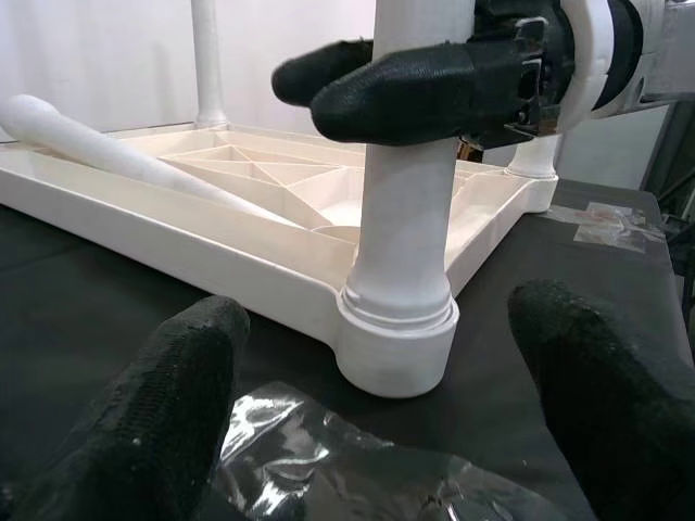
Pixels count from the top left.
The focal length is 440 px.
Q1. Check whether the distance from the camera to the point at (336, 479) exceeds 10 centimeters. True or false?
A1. True

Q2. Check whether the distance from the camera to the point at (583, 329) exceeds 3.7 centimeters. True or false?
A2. True

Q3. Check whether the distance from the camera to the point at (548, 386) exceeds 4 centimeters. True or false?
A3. True

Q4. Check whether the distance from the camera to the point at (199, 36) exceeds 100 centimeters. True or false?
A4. False

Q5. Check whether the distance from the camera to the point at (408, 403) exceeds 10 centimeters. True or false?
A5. True

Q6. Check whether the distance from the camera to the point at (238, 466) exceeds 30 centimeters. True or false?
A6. False

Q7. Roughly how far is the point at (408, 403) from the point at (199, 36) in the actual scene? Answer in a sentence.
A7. As the crow flies, the point at (408, 403) to the point at (199, 36) is 55.1 centimeters.

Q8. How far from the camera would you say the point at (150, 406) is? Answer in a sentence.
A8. The z-distance from the camera to the point at (150, 406) is 6.2 centimeters.

